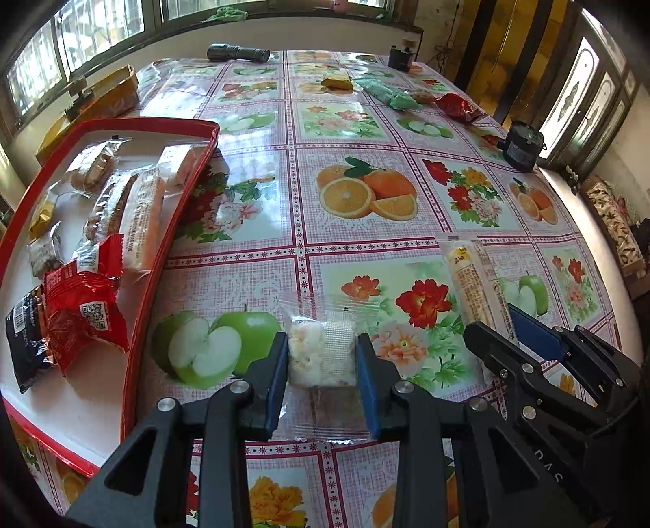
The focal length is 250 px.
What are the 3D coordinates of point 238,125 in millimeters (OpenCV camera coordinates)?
(-93, -167, 233)

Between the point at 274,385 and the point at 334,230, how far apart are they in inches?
4.75

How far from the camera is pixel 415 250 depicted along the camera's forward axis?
0.172 m

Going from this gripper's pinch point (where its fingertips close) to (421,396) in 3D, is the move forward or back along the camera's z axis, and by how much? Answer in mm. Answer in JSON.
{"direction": "back", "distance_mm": 61}

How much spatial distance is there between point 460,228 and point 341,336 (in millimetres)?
149

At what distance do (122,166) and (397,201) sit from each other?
10.07 inches

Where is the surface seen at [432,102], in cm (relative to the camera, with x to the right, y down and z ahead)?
(18.1, -28.5, 31.1)

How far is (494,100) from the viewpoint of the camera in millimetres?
828

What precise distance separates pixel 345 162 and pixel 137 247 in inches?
7.23

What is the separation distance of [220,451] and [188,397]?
87mm

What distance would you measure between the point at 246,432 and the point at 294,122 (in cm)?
27.9

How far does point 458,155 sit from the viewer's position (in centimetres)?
24.3

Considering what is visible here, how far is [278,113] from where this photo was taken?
249mm

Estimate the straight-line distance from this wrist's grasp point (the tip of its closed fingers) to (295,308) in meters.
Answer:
0.026

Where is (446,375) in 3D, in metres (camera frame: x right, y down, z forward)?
(0.077, 0.062, 0.131)

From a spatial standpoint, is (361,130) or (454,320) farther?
(361,130)

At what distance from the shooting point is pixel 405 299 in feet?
0.505

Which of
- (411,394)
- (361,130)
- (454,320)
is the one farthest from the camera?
(361,130)

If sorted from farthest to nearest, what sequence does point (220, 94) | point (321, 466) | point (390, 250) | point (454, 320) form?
point (220, 94), point (390, 250), point (454, 320), point (321, 466)

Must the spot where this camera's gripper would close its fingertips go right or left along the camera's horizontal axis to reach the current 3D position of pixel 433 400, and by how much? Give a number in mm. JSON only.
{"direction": "right", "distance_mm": 36}

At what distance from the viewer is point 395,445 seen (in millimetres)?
110

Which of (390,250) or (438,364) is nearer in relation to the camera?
(438,364)

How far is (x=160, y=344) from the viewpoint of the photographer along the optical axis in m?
0.127

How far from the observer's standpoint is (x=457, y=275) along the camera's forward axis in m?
0.138

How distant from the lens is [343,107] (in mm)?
271

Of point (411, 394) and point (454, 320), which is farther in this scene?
point (454, 320)

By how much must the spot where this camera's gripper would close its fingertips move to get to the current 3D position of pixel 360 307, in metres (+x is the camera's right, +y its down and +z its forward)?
(0.024, -0.015, 0.019)
